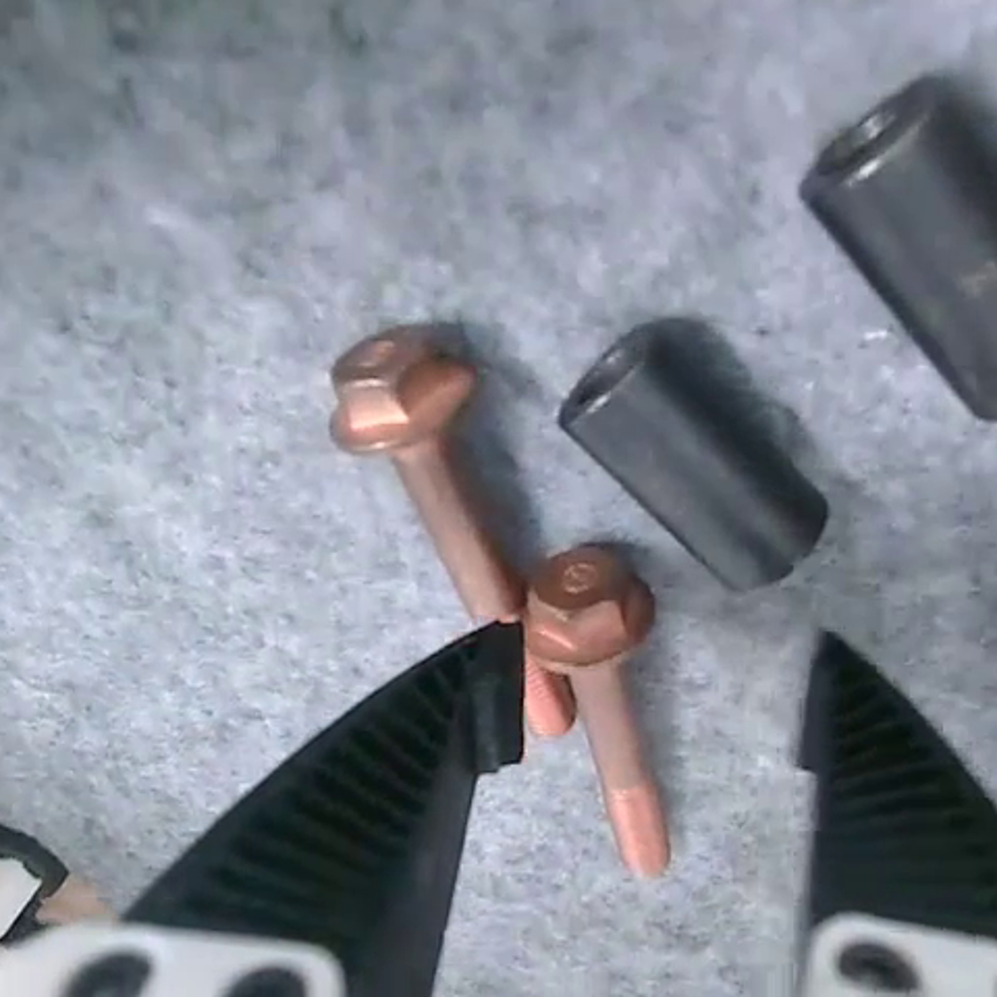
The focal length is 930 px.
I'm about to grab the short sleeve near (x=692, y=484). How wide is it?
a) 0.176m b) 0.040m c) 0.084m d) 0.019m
d)
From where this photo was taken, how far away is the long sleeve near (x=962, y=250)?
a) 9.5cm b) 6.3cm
a)
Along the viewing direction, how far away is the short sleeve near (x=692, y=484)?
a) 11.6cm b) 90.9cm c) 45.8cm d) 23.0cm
a)
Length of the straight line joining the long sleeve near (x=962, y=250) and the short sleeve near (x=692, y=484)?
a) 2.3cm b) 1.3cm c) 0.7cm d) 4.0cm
d)
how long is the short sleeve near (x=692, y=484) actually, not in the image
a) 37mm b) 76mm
a)
